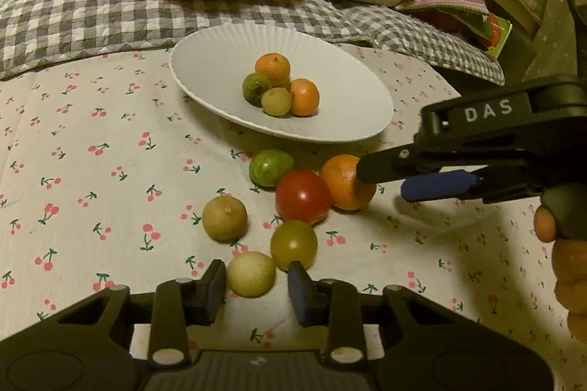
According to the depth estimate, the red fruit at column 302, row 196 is 18.7 cm from the camera.
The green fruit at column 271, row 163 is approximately 3.1 cm in width.
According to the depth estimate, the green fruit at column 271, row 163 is 20.4 cm from the camera.
